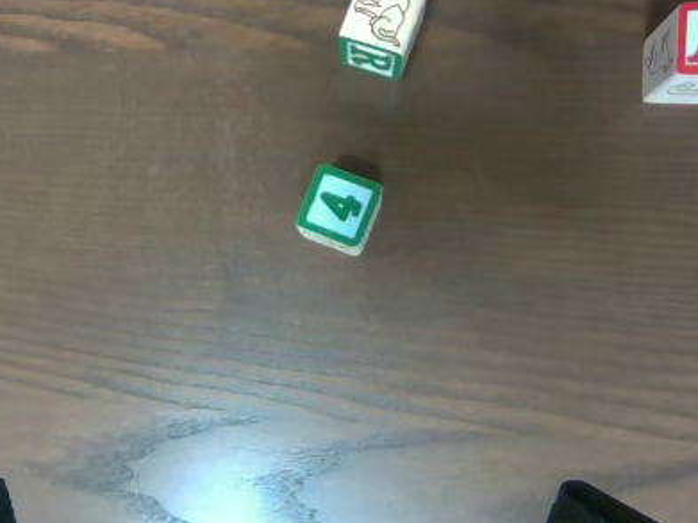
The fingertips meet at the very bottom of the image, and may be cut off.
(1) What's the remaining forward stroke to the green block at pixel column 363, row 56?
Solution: 21.5cm.
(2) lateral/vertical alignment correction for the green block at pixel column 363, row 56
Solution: Right: 4.1cm, up: 5.8cm.
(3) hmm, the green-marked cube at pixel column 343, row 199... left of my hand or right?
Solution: Right.
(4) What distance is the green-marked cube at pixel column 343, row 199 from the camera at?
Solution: 24.8cm.
